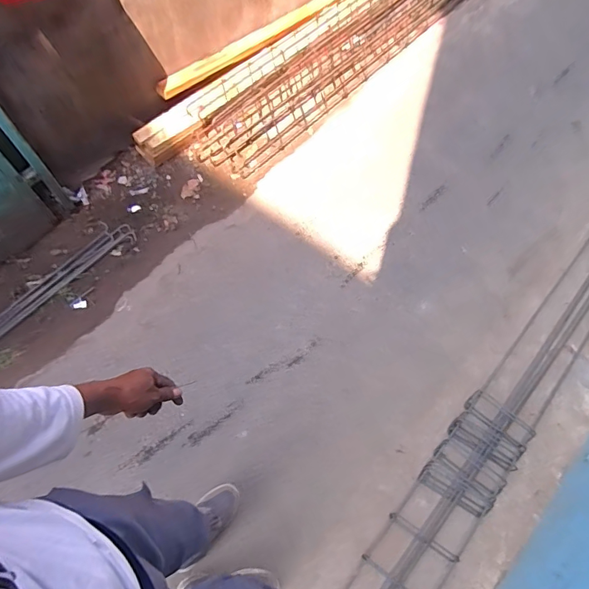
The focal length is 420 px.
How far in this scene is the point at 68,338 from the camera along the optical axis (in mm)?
1531

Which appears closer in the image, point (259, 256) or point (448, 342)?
point (448, 342)

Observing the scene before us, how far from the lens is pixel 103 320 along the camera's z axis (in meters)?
1.577

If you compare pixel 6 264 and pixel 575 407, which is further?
pixel 6 264

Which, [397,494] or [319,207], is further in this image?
[319,207]

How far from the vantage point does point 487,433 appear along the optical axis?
4.515 ft

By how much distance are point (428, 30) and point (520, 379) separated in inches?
67.48

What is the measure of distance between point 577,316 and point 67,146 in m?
1.994

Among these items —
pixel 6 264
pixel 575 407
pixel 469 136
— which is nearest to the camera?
pixel 575 407

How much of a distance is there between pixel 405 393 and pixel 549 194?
109.5 centimetres

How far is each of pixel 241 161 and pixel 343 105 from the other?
55.7 centimetres

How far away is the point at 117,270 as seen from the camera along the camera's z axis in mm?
1687

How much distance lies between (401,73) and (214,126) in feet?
3.039

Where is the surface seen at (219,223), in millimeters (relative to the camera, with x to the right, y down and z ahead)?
(-296, -263, 1758)

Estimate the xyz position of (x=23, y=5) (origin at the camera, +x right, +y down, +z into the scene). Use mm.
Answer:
(-724, -757, 1297)

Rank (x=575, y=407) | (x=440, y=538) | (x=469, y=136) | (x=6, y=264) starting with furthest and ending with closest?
(x=469, y=136) > (x=6, y=264) > (x=575, y=407) > (x=440, y=538)

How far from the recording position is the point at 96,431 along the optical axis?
1372mm

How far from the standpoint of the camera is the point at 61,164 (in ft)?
5.513

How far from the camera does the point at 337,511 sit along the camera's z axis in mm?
1296

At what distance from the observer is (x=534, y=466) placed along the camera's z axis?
1.357m

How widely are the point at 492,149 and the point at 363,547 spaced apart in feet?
5.472

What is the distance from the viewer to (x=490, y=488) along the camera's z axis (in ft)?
4.216

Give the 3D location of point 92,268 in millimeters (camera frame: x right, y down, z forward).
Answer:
(-768, -83, 1682)
